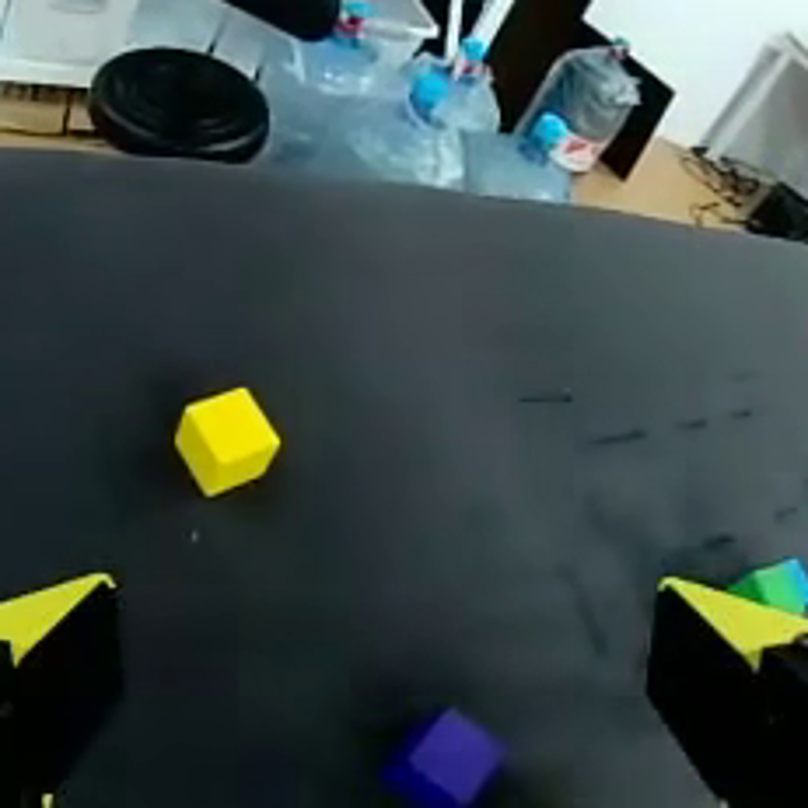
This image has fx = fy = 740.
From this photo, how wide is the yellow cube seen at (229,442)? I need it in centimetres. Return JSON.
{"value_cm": 3.8}
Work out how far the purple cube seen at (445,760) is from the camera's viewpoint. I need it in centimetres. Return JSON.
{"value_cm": 23.2}
